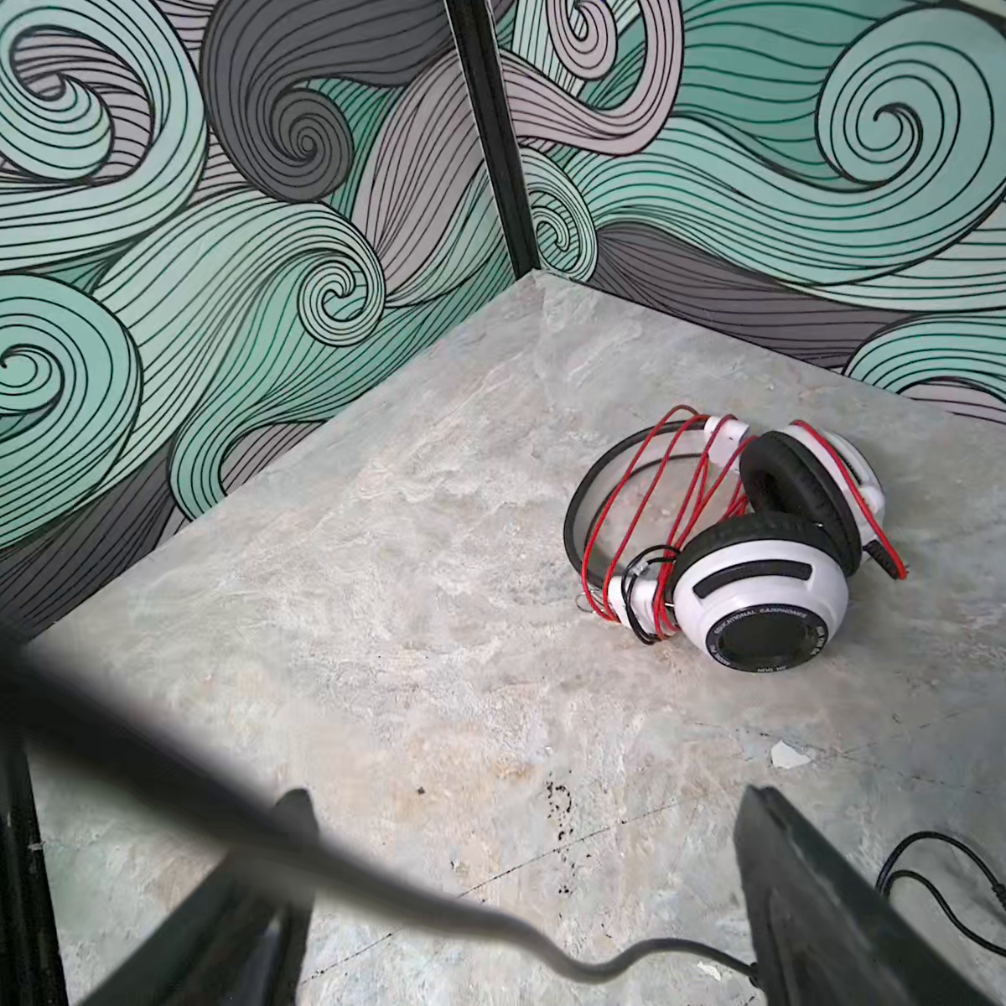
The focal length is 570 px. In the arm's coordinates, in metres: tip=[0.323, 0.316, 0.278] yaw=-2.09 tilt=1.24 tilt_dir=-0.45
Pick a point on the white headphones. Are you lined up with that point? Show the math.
White headphones: at (751, 588)
Spot straight below the gripper: (632, 990)
Error right in the picture ≈ 0.094 m
Error up in the picture ≈ 0.152 m
Picture right, in the arm's axes = (cos(yaw), sin(yaw)) = (cos(-2.09), sin(-2.09)) = (-0.496, -0.868)
Picture up, in the arm's axes = (-sin(yaw), cos(yaw)) = (0.868, -0.496)
Move = error right × picture right + error up × picture up = 0.094 × (-0.496, -0.868) + 0.152 × (0.868, -0.496) = (0.085, -0.157) m
Target = tip + move = (0.323, 0.316) + (0.085, -0.157) = (0.408, 0.159) m
Length of the move = √(0.085² + (-0.157)²) = 0.179 m
Lined up (within 0.02 m)? 0.179 ≥ 0.02, so no
